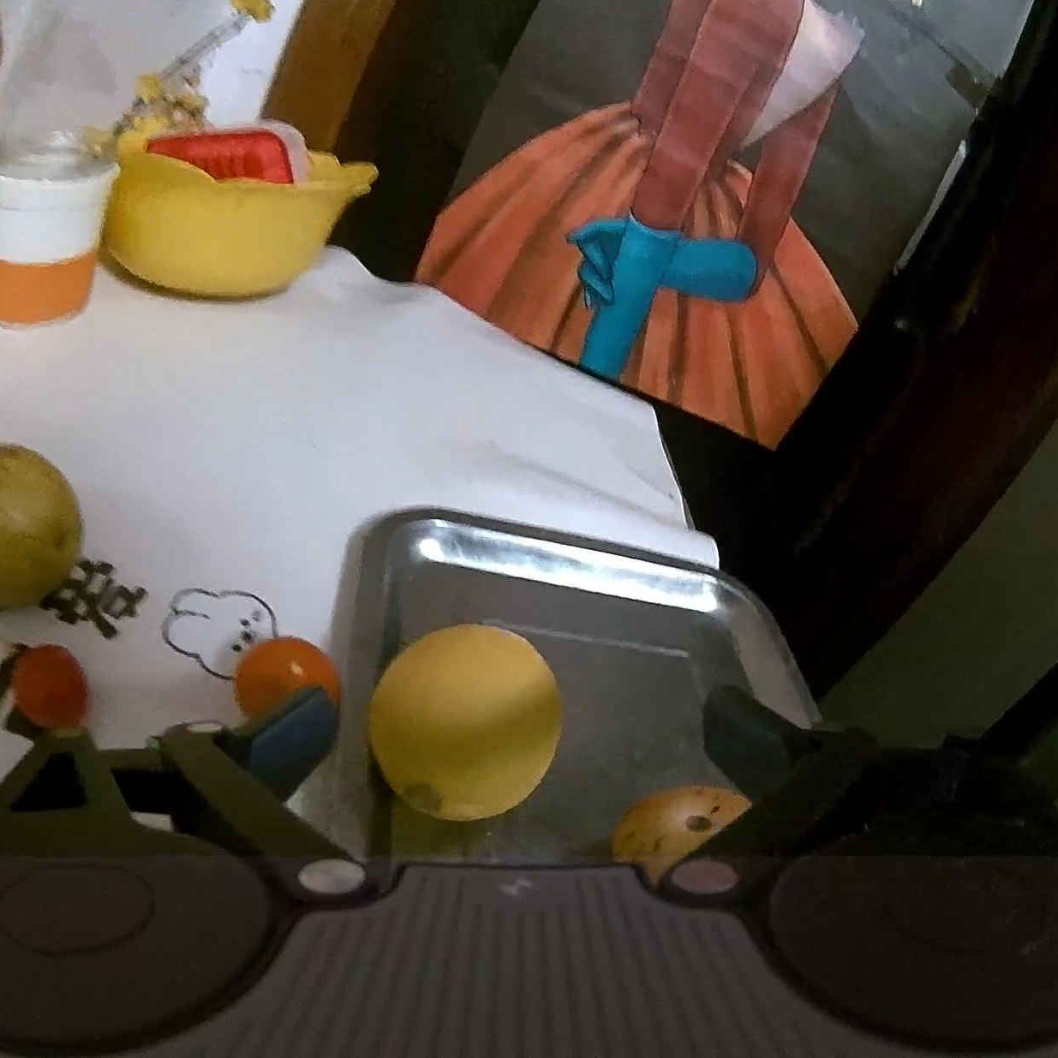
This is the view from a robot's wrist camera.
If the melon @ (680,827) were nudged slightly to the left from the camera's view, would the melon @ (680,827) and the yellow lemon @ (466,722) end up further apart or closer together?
closer together

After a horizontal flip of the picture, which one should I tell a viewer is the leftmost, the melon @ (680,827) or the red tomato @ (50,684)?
the melon

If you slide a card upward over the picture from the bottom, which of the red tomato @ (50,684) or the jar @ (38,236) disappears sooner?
the red tomato

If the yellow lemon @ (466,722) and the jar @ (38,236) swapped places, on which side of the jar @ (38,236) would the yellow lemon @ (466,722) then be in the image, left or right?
left

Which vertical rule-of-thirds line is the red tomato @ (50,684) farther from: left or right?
right

